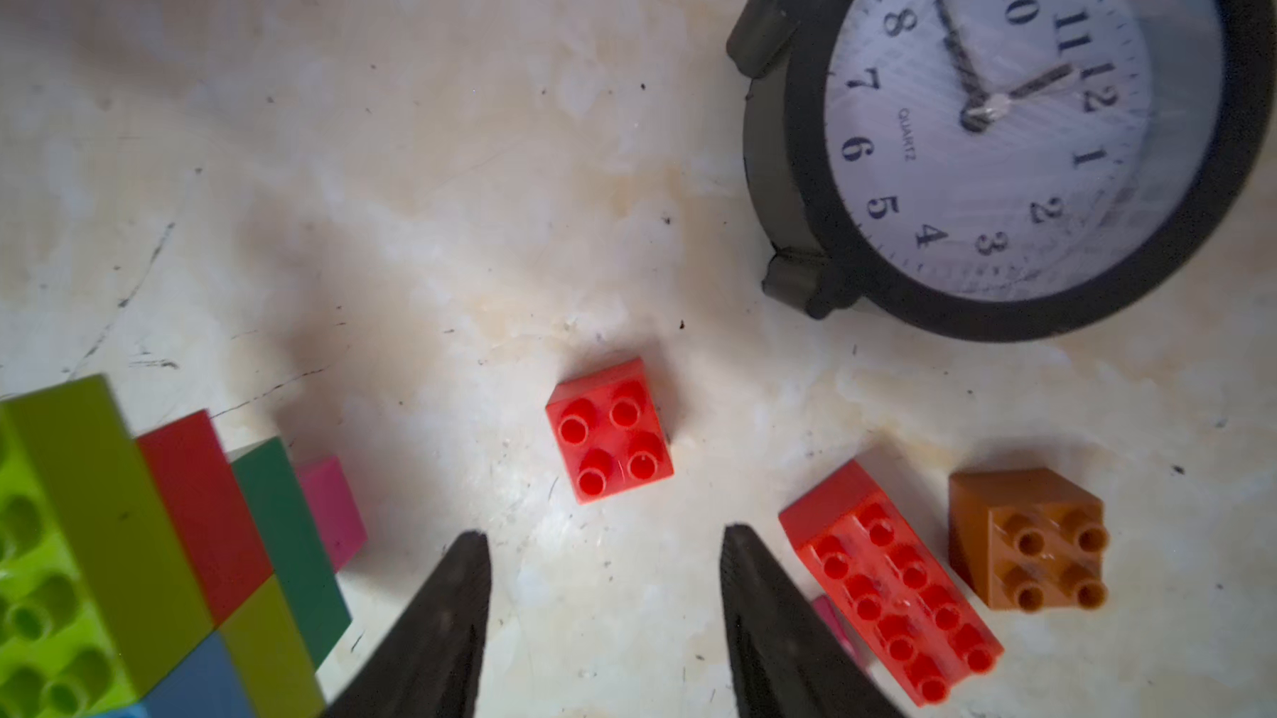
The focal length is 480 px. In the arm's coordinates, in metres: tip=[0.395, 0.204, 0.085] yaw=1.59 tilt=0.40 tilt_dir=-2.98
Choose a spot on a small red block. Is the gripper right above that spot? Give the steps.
Small red block: at (610, 430)
Spot straight below the gripper: (610, 471)
Error right in the image ≈ 0.000 m
Error up in the image ≈ 0.011 m
Image right, in the arm's axes = (cos(yaw), sin(yaw)) = (cos(1.59), sin(1.59)) = (-0.019, 1.000)
Image up, in the arm's axes = (-sin(yaw), cos(yaw)) = (-1.000, -0.019)
Move = error right × image right + error up × image up = 0.000 × (-0.019, 1.000) + 0.011 × (-1.000, -0.019) = (-0.011, 0.000) m
Goal = tip + move = (0.395, 0.204) + (-0.011, 0.000) = (0.384, 0.204) m
Distance to move = √((-0.011)² + 0.000²) = 0.011 m
Lined up (within 0.02 m)? 0.011 < 0.02, so yes
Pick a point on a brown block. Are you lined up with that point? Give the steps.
Brown block: at (1027, 538)
Spot straight below the gripper: (610, 471)
Error right in the image ≈ 0.123 m
Error up in the image ≈ -0.016 m
Image right, in the arm's axes = (cos(yaw), sin(yaw)) = (cos(1.59), sin(1.59)) = (-0.019, 1.000)
Image up, in the arm's axes = (-sin(yaw), cos(yaw)) = (-1.000, -0.019)
Move = error right × image right + error up × image up = 0.123 × (-0.019, 1.000) + (-0.016) × (-1.000, -0.019) = (0.014, 0.123) m
Goal = tip + move = (0.395, 0.204) + (0.014, 0.123) = (0.409, 0.327) m
Distance to move = √(0.014² + 0.123²) = 0.124 m
Lined up (within 0.02 m)? 0.124 ≥ 0.02, so no
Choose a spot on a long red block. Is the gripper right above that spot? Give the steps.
Long red block: at (887, 582)
Spot straight below the gripper: (610, 471)
Error right in the image ≈ 0.084 m
Error up in the image ≈ -0.031 m
Image right, in the arm's axes = (cos(yaw), sin(yaw)) = (cos(1.59), sin(1.59)) = (-0.019, 1.000)
Image up, in the arm's axes = (-sin(yaw), cos(yaw)) = (-1.000, -0.019)
Move = error right × image right + error up × image up = 0.084 × (-0.019, 1.000) + (-0.031) × (-1.000, -0.019) = (0.029, 0.085) m
Goal = tip + move = (0.395, 0.204) + (0.029, 0.085) = (0.424, 0.289) m
Distance to move = √(0.029² + 0.085²) = 0.090 m
Lined up (within 0.02 m)? 0.090 ≥ 0.02, so no
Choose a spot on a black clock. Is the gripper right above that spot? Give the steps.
Black clock: at (1020, 101)
Spot straight below the gripper: (610, 471)
Error right in the image ≈ 0.102 m
Error up in the image ≈ 0.096 m
Image right, in the arm's axes = (cos(yaw), sin(yaw)) = (cos(1.59), sin(1.59)) = (-0.019, 1.000)
Image up, in the arm's axes = (-sin(yaw), cos(yaw)) = (-1.000, -0.019)
Move = error right × image right + error up × image up = 0.102 × (-0.019, 1.000) + 0.096 × (-1.000, -0.019) = (-0.098, 0.100) m
Goal = tip + move = (0.395, 0.204) + (-0.098, 0.100) = (0.297, 0.304) m
Distance to move = √((-0.098)² + 0.100²) = 0.140 m
Lined up (within 0.02 m)? 0.140 ≥ 0.02, so no
